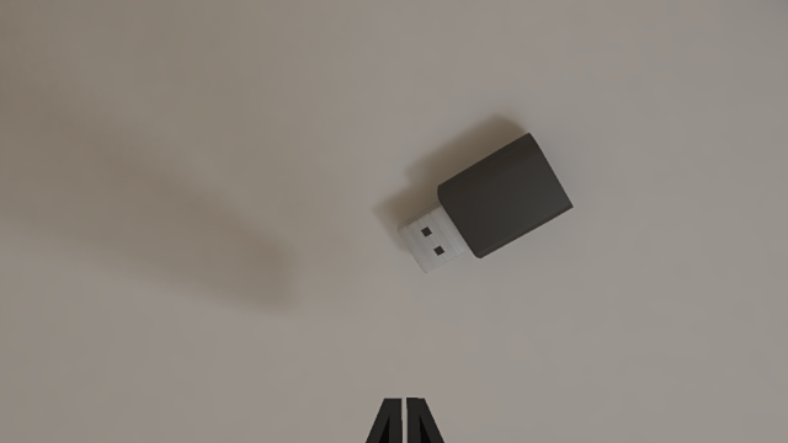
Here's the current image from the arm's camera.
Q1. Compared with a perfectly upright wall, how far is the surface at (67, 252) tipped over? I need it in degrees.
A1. 90

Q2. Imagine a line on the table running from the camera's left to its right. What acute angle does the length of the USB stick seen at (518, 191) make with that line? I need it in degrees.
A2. 33

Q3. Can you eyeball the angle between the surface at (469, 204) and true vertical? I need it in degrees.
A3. 90

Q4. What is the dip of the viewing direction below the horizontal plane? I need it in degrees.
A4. 69

